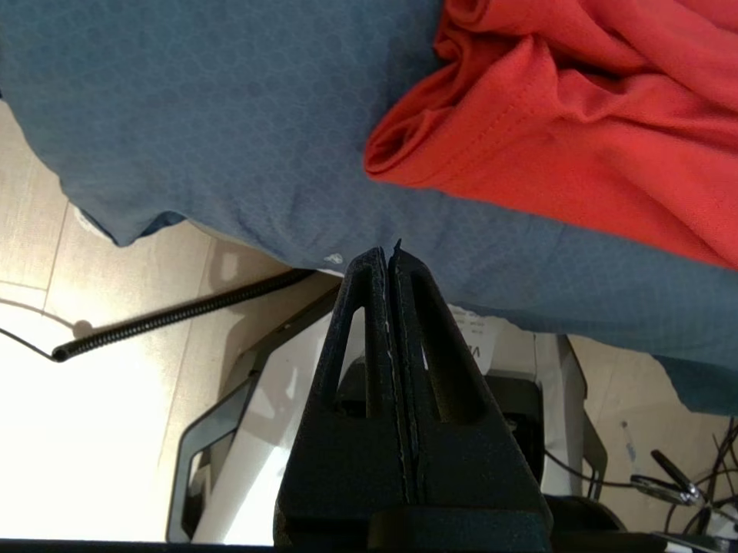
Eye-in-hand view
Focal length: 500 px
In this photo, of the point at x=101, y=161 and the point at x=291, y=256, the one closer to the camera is the point at x=101, y=161.
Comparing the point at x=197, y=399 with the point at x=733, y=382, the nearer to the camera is the point at x=733, y=382.
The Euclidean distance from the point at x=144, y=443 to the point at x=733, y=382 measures 29.8 inches.
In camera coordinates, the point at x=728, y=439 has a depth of 43.0 inches.
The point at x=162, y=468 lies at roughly 29.9 inches from the camera.
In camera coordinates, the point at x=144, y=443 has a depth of 29.1 inches.
